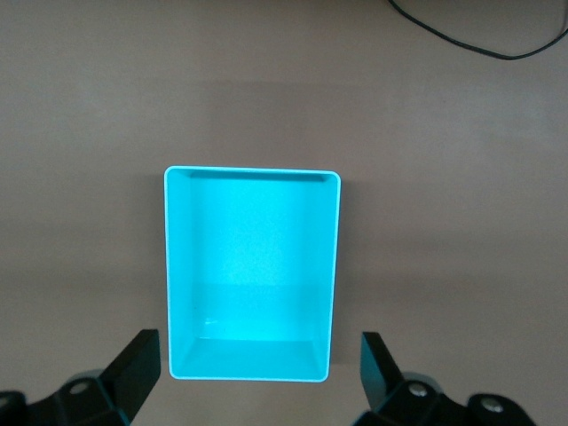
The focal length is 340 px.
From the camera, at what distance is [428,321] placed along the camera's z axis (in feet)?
1.981

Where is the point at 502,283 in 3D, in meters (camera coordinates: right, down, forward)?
(0.378, 0.121, 0.594)

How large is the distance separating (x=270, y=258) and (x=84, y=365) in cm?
38.9

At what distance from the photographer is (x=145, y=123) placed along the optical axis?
0.544 metres

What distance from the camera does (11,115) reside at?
1.770 feet

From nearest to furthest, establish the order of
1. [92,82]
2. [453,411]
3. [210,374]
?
[453,411] → [210,374] → [92,82]

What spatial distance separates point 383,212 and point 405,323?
8.03 inches

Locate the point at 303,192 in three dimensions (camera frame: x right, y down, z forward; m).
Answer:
(0.028, -0.037, 0.565)

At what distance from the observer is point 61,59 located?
1.728 ft

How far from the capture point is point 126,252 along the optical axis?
0.578 m

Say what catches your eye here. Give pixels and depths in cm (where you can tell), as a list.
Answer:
- bin (261, 373): 51.2 cm
- cable (477, 50)

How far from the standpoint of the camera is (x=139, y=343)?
5.28 inches

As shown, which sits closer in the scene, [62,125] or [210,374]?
[210,374]

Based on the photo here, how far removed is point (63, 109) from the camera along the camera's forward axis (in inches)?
21.23

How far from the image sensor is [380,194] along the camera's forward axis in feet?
1.860

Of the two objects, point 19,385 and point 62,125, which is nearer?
point 62,125

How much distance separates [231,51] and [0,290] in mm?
562

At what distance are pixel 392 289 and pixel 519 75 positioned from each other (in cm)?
40.0
